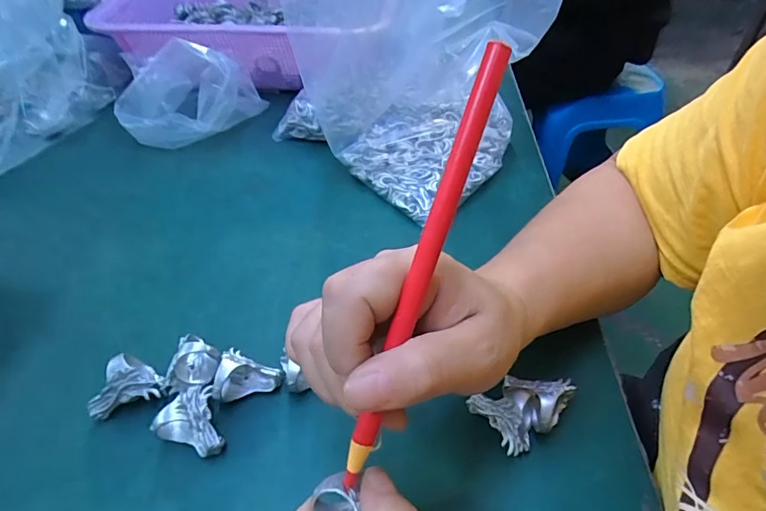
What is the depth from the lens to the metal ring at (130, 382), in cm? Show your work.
Edge pixels: (87, 408), (164, 378)
Physical span across the view ≈ 5.0 cm
Apparent span = √((164 - 87)² + (408 - 378)²) = 83 px
Focal length ≈ 460 px
Distance = focal length · physical span / apparent span = 460 · 5.0 / 83 = 27.7 cm
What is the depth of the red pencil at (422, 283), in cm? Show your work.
Edge pixels: (501, 42), (345, 486)
Physical span across the view ≈ 17.1 cm
Apparent span = √((501 - 345)² + (486 - 42)²) = 471 px
Distance = focal length · physical span / apparent span = 460 · 17.1 / 471 = 16.7 cm
